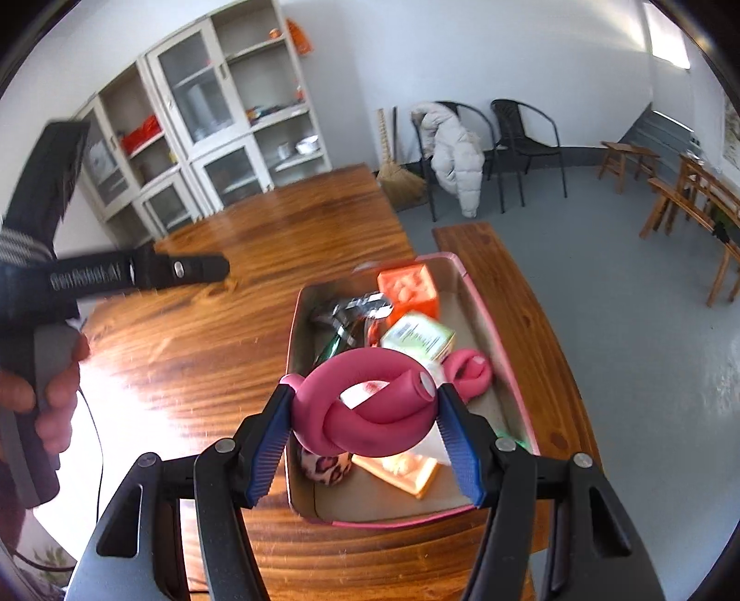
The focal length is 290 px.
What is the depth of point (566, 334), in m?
1.040
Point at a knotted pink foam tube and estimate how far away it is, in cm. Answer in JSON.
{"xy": [391, 422], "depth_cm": 10.5}
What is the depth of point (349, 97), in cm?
153.2
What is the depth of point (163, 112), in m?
0.998
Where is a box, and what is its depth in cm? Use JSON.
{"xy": [363, 501], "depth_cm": 20.3}
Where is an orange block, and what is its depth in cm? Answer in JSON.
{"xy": [410, 289], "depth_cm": 28.5}
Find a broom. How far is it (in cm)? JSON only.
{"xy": [402, 186], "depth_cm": 185.6}
